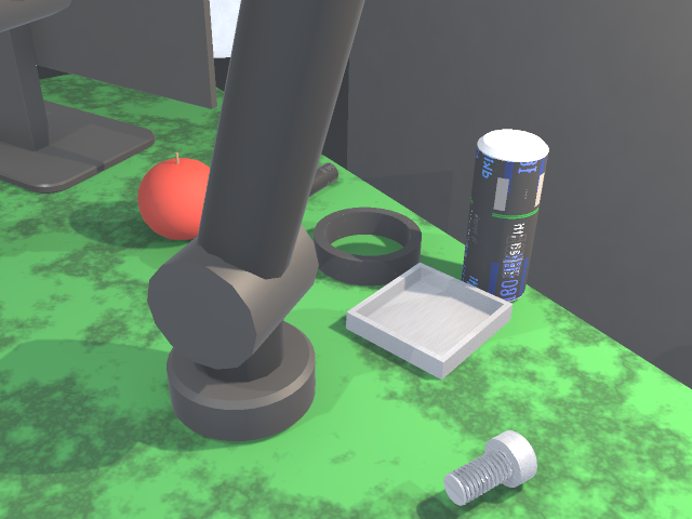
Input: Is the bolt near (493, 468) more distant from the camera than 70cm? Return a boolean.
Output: false
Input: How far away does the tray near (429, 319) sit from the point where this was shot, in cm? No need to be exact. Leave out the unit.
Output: 61
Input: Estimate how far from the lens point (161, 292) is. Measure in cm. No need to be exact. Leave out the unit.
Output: 46
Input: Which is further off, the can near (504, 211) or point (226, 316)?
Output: can near (504, 211)
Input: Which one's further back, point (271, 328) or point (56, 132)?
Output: point (56, 132)
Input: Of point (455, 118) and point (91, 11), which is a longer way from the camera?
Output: point (455, 118)
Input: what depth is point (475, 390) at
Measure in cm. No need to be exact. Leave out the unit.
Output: 55
